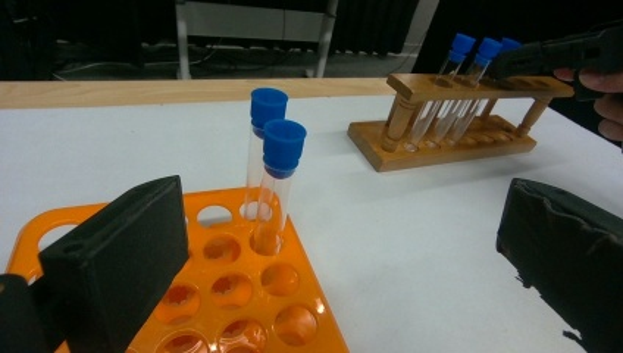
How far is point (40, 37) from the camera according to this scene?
4.659ft

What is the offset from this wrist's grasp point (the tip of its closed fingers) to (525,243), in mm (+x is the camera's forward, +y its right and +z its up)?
(-39, 41, -8)

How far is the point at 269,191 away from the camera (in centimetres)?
13.6

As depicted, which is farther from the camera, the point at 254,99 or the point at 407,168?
the point at 407,168

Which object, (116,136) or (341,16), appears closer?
(116,136)

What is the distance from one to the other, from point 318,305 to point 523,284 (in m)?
0.183

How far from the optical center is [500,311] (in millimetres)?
216

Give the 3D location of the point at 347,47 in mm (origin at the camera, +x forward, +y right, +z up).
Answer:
(2431, 274, 987)

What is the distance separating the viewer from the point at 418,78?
282mm

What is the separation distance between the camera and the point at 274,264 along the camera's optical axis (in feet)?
0.510

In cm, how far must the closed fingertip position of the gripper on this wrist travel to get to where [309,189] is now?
16.1

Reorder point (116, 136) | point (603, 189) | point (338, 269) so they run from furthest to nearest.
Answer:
point (603, 189) > point (116, 136) > point (338, 269)

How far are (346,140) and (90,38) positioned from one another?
1.709 m

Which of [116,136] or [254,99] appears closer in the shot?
[254,99]

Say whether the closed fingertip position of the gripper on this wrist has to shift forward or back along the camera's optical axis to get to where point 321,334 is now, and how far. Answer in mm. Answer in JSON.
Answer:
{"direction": "forward", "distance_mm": 19}

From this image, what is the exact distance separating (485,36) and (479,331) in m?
1.295

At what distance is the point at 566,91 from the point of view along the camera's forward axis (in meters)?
0.350

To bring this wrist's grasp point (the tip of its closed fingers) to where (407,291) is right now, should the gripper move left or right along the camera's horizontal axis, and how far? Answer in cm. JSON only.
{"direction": "right", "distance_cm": 5.5}

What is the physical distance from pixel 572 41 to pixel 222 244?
296 mm

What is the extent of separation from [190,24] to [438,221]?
1600mm

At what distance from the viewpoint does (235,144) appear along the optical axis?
30.2 centimetres

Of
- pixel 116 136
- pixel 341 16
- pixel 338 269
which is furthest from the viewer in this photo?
pixel 341 16

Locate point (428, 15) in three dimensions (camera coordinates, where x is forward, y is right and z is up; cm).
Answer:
(262.6, 96.6, 133.9)

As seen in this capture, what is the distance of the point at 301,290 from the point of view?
0.147 m

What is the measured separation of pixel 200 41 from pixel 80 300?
7.325ft

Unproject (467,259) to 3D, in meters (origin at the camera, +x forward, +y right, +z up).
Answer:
(0.246, 0.121, -0.064)

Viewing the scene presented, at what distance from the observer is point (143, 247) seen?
6.8 cm
